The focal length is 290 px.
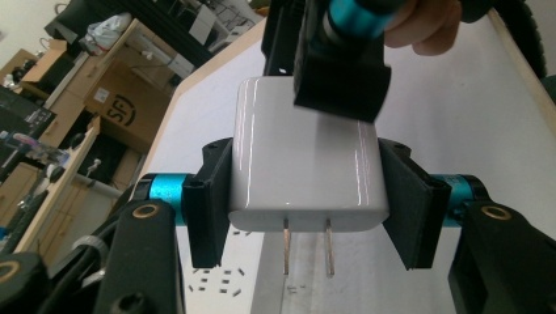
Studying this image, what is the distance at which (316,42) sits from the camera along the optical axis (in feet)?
0.241

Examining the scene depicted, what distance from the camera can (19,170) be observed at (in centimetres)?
197.6

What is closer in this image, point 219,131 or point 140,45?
point 219,131

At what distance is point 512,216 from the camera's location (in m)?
0.065

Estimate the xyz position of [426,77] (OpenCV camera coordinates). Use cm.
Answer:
(11.5, -6.1, 21.8)

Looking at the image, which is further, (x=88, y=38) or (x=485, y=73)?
(x=88, y=38)

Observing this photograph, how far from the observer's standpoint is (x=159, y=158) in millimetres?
494

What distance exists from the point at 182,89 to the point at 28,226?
1075 millimetres

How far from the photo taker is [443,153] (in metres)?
0.180

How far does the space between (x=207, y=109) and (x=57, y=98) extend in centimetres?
236.5

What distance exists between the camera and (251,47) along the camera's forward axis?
1.575 ft

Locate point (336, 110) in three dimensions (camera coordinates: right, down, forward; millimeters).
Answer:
(16, -13, 80)

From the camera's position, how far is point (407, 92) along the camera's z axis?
0.223 meters

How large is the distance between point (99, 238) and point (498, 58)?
0.241 m

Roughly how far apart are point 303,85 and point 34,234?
144.7 centimetres

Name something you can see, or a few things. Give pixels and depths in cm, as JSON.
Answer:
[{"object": "white USB charger", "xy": [302, 151], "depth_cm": 9.2}]

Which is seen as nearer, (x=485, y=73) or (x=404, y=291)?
(x=404, y=291)

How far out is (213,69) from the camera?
54.8 centimetres
